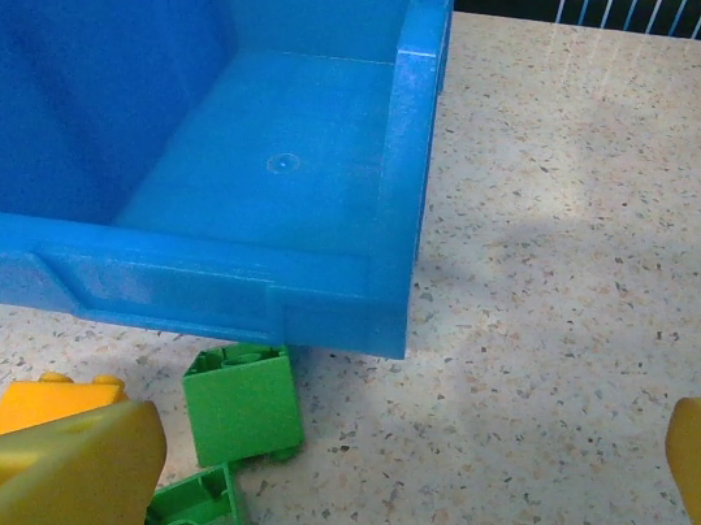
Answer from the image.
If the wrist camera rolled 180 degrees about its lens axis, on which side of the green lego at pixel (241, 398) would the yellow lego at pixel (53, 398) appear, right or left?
right
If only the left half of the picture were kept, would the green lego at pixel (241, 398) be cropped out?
no
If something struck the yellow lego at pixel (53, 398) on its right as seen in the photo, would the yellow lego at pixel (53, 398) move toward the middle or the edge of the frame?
the edge
